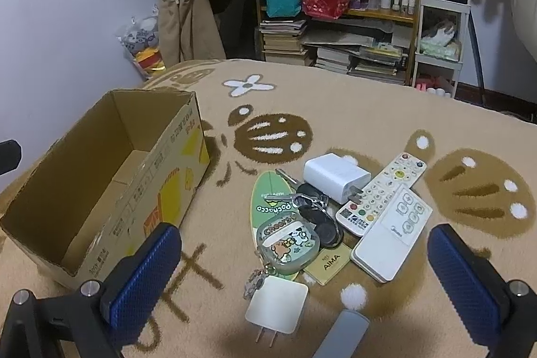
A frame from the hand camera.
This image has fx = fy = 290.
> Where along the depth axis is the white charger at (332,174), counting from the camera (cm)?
Somewhere near 32.0 centimeters.
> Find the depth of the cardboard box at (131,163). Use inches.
Approximately 14.8 inches.
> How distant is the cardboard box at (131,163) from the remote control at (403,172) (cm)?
Approximately 38.0 centimeters.
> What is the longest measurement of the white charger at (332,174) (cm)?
7.2 centimeters.
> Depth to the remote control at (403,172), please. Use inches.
Approximately 13.6 inches.
